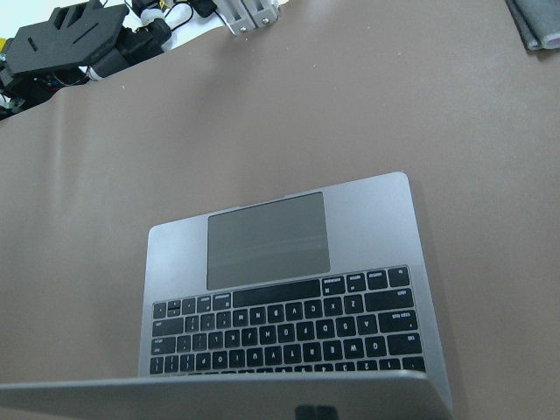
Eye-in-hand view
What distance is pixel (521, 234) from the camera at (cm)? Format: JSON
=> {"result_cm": 33.9}
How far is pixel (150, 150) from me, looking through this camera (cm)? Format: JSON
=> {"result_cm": 54.7}
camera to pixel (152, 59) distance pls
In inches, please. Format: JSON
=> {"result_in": 24.1}
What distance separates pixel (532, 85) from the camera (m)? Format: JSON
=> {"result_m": 0.379}
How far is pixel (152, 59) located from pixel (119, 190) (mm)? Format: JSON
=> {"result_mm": 214}
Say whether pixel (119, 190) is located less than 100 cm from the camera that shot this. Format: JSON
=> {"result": true}
